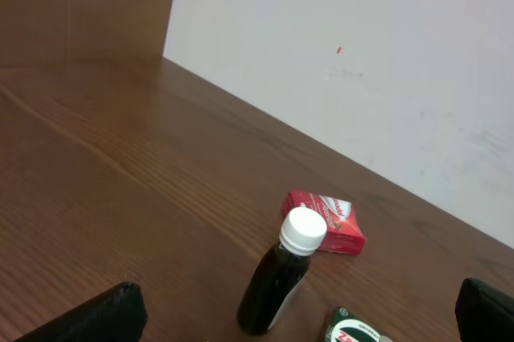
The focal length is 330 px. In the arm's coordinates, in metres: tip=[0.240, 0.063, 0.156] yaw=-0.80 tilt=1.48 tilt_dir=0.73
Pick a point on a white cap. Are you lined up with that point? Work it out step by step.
White cap: pixel (303, 232)
Where the gripper would land if lowered vertically: below the image
Gap right in the image ≈ 0.031 m
Gap up in the image ≈ 0.104 m
Image right, in the arm's axes = (cos(yaw), sin(yaw)) = (cos(-0.80), sin(-0.80)) = (0.697, -0.717)
Image up, in the arm's axes = (-sin(yaw), cos(yaw)) = (0.717, 0.697)
Move = gap right × image right + gap up × image up = 0.031 × (0.697, -0.717) + 0.104 × (0.717, 0.697) = (0.096, 0.050) m
Target = tip + move = (0.240, 0.063) + (0.096, 0.050) = (0.336, 0.113) m
Distance to move = √(0.096² + 0.050²) = 0.108 m
Lined up (within 0.02 m)? 0.108 ≥ 0.02, so no
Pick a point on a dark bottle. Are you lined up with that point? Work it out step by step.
Dark bottle: pixel (282, 268)
Where the gripper would land if lowered vertically: below the image
Gap right in the image ≈ 0.030 m
Gap up in the image ≈ 0.099 m
Image right, in the arm's axes = (cos(yaw), sin(yaw)) = (cos(-0.80), sin(-0.80)) = (0.697, -0.717)
Image up, in the arm's axes = (-sin(yaw), cos(yaw)) = (0.717, 0.697)
Move = gap right × image right + gap up × image up = 0.030 × (0.697, -0.717) + 0.099 × (0.717, 0.697) = (0.092, 0.047) m
Target = tip + move = (0.240, 0.063) + (0.092, 0.047) = (0.332, 0.110) m
Distance to move = √(0.092² + 0.047²) = 0.103 m
Lined up (within 0.02 m)? 0.103 ≥ 0.02, so no
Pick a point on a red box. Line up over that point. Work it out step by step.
Red box: pixel (345, 240)
Where the gripper would land if lowered vertically: below the image
Gap right in the image ≈ 0.122 m
Gap up in the image ≈ 0.222 m
Image right, in the arm's axes = (cos(yaw), sin(yaw)) = (cos(-0.80), sin(-0.80)) = (0.697, -0.717)
Image up, in the arm's axes = (-sin(yaw), cos(yaw)) = (0.717, 0.697)
Move = gap right × image right + gap up × image up = 0.122 × (0.697, -0.717) + 0.222 × (0.717, 0.697) = (0.244, 0.067) m
Target = tip + move = (0.240, 0.063) + (0.244, 0.067) = (0.484, 0.130) m
Distance to move = √(0.244² + 0.067²) = 0.253 m
Already lined up (within 0.02 m)? 0.253 ≥ 0.02, so no
